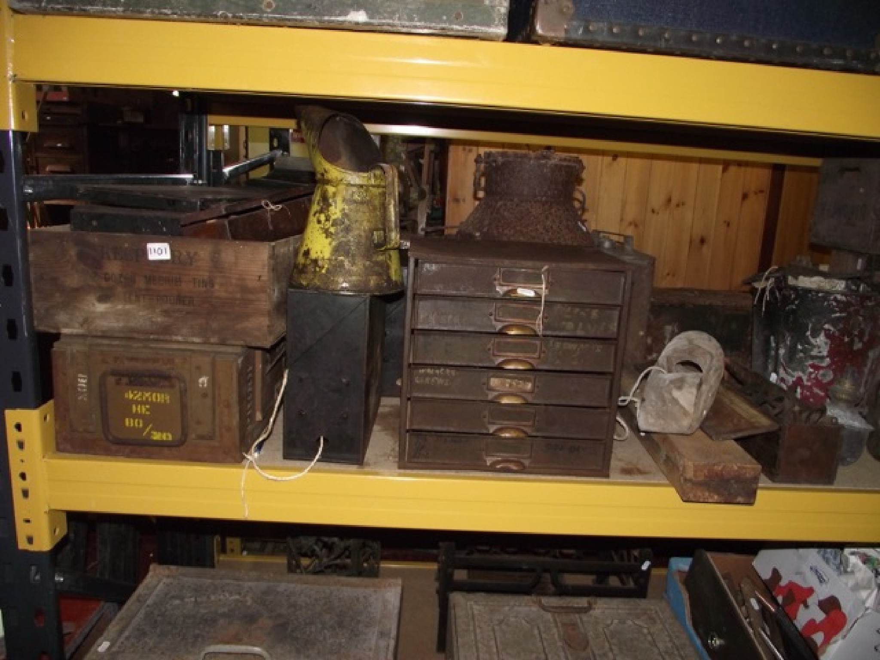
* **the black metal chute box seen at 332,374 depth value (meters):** 1.27
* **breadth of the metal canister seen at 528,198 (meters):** 0.24
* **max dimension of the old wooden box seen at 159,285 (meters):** 0.41
